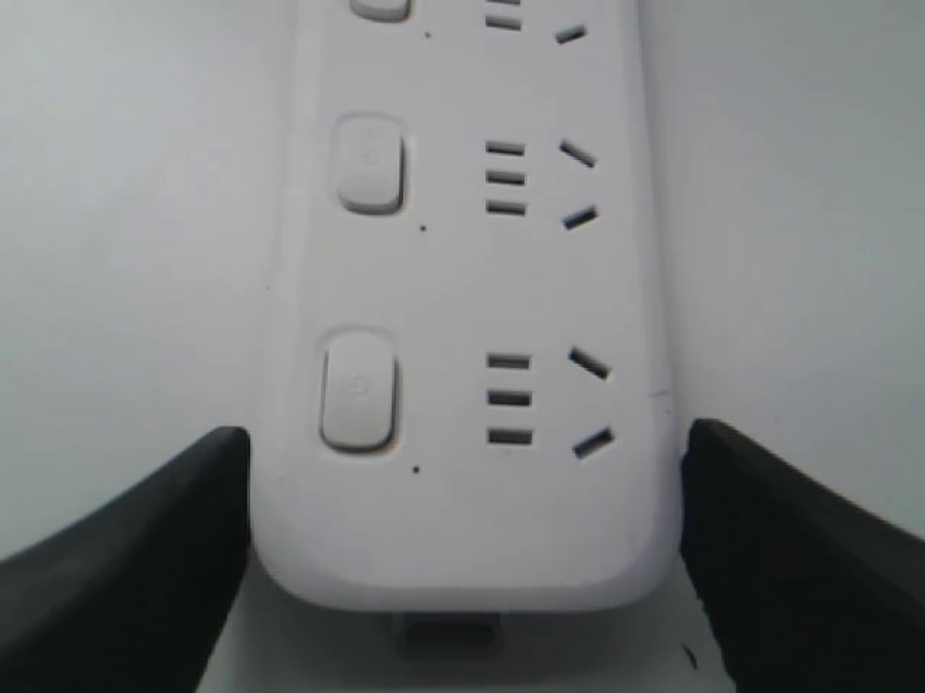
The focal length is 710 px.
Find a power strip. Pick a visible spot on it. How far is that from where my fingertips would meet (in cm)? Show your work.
Where the fingertips would meet: pixel (469, 503), depth: about 12.0 cm
Power strip: pixel (464, 436), depth: about 11.6 cm
Ahead = object depth - fingertip depth = 11.6 - 12.0 = -0.4 cm
Right of the fingertips: about -0.1 cm
Down from the fingertips: about -1.2 cm
Total distance = sqrt(ahead^2 + right^2 + down^2) = sqrt((-0.4)^2 + (-0.1)^2 + (-1.2)^2) = 1.3 cm
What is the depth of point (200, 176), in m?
0.153
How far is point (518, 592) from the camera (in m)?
0.109
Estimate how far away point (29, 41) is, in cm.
15.6
